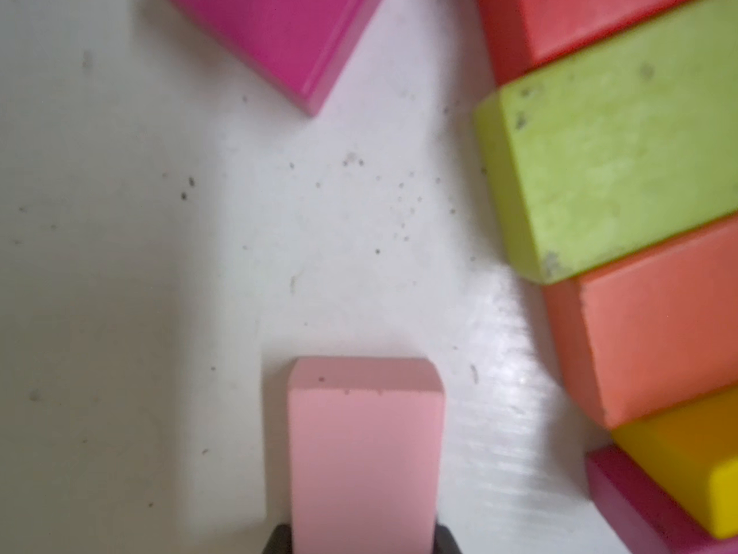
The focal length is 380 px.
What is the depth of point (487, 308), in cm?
8.0
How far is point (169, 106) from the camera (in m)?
0.068
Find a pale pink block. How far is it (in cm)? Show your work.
Location: (366, 406)
Endpoints: (291, 500), (436, 502)
Span in the image = √((436 − 291)² + (502 − 500)²) = 145 px
Real span ≈ 2.8 cm
Depth = focal length × real span / span in the image = 380 × 2.8 / 145 = 7.3 cm
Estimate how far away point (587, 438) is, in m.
0.089
